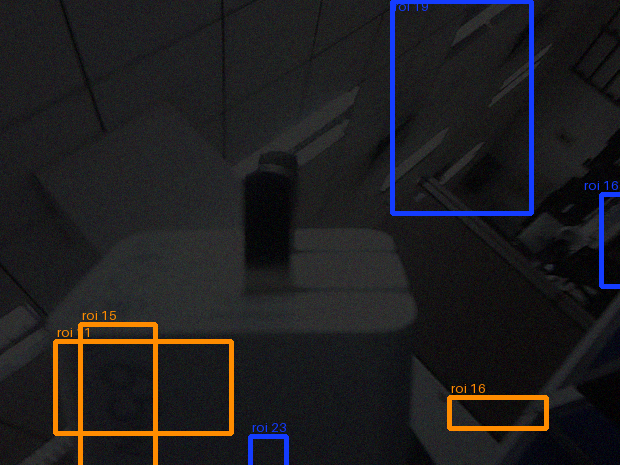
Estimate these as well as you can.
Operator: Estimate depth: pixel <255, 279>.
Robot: 8 centimeters
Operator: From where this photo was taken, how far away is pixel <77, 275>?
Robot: 296 centimeters
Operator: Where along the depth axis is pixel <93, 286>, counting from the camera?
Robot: 8 centimeters
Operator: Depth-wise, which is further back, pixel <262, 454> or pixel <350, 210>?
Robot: Pixel <350, 210>
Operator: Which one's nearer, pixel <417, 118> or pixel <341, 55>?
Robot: Pixel <341, 55>
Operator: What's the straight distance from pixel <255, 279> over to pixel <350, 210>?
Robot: 572 centimeters
